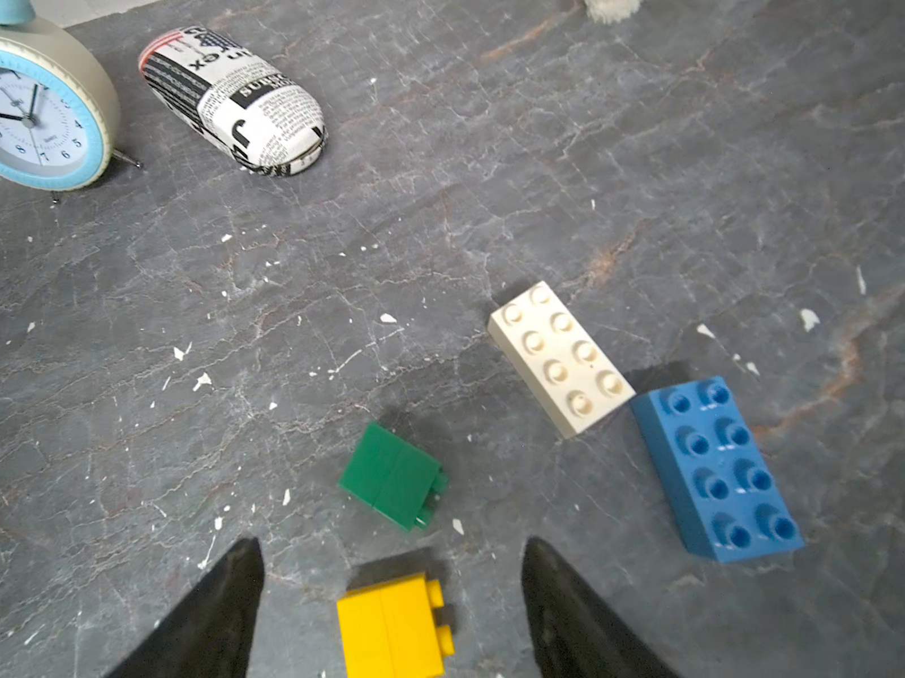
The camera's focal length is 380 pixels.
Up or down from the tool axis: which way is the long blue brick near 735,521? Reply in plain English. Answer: For pointing at the long blue brick near 735,521, the required vertical shift in the end effector's frame is down.
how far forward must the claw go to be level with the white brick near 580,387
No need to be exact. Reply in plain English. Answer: The approach-axis offset between the TCP and the white brick near 580,387 is 8 cm.
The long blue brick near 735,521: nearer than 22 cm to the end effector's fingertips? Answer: yes
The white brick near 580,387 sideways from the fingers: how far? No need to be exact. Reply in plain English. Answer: The TCP must translate sideways to align with the white brick near 580,387, by 8 cm right.
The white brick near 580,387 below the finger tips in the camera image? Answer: No.
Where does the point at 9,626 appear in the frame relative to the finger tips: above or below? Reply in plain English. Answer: In the frame, the point at 9,626 is below the finger tips.
